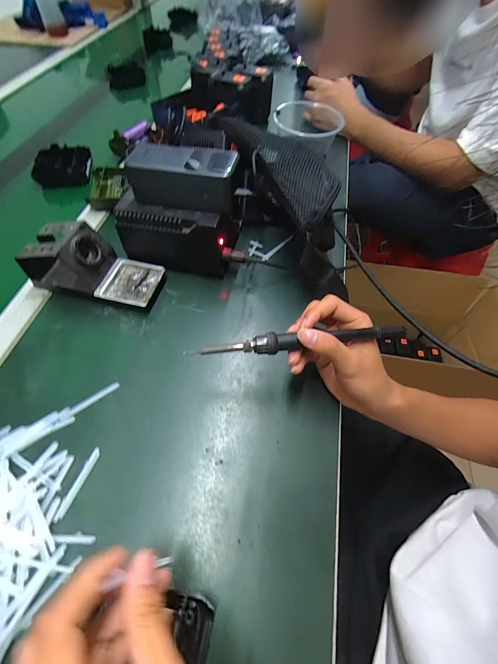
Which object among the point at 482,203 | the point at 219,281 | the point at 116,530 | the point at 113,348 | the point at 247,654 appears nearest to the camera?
the point at 247,654

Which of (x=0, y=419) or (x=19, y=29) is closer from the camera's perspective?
(x=0, y=419)

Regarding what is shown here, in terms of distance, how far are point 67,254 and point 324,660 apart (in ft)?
1.51

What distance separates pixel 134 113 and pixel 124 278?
68.2cm

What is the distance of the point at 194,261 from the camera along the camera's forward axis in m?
0.43

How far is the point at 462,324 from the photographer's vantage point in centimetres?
102.9

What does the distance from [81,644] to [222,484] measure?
16.8 cm

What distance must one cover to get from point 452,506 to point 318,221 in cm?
38.6

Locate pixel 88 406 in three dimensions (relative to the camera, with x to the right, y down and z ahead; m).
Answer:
(-0.175, 0.081, 0.331)

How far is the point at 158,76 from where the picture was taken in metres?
1.14

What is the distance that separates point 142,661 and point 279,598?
0.473ft

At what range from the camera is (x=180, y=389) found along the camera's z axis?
34.7cm

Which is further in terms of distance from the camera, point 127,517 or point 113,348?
point 113,348

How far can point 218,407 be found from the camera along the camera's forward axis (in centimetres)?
33.7

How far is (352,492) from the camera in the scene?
414mm

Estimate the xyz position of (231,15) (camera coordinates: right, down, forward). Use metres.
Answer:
(-0.044, -0.794, 0.763)

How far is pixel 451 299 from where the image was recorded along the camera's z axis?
0.99 metres

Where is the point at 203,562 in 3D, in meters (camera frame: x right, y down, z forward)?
(-0.039, 0.197, 0.261)

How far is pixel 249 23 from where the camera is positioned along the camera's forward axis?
86.2cm

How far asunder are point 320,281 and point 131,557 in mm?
328

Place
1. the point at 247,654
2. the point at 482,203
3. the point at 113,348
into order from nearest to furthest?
the point at 247,654, the point at 113,348, the point at 482,203

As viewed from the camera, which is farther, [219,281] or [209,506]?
[219,281]

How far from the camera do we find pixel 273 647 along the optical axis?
0.780 feet
